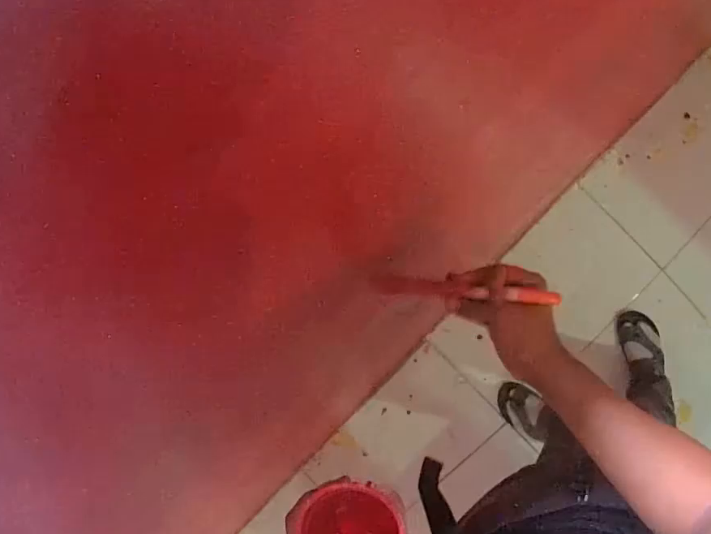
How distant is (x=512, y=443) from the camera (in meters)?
1.258

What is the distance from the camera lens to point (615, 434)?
0.375m

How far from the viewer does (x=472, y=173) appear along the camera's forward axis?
1.116 metres

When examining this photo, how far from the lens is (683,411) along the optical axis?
107.4 cm

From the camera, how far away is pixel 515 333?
436 mm

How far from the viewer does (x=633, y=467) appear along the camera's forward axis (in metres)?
0.354

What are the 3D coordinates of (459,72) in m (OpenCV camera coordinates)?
(0.210, -0.427, 1.013)

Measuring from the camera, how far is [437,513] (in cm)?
48.3

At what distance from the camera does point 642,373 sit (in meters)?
1.121

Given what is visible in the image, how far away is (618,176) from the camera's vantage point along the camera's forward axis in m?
1.195
